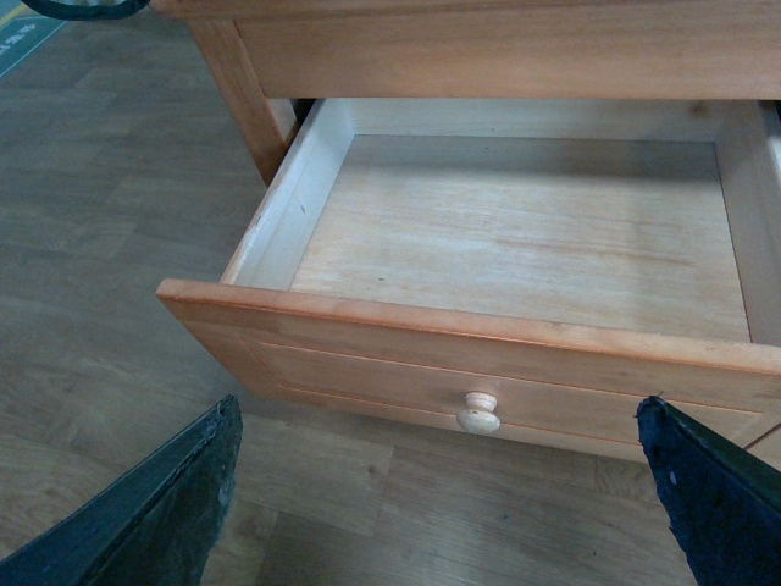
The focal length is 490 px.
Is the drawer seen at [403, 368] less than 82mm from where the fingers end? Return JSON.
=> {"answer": false}
